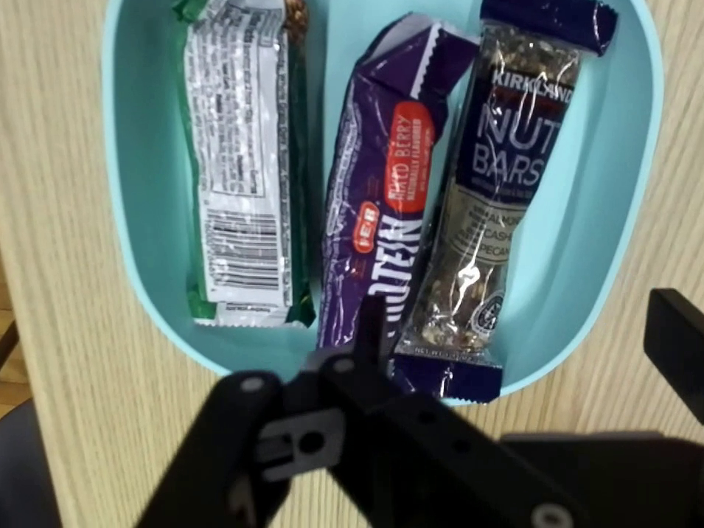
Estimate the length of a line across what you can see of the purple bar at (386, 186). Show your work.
Real size ≈ 3.4 cm
Opposite edges: (331, 171), (427, 198)
Size in the image = √((427 − 331)² + (198 − 171)²) = 100 px
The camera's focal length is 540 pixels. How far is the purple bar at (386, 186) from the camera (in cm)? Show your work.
Depth = focal length × real size / size in the image = 540 × 3.4 / 100 = 18.4 cm
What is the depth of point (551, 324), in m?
0.227
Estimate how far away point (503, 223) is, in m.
0.194
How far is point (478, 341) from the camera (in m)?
0.216
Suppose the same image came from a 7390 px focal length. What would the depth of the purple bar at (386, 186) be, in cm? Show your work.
Depth = focal length × real size / size in the image = 7390 × 3.4 / 100 = 251.3 cm
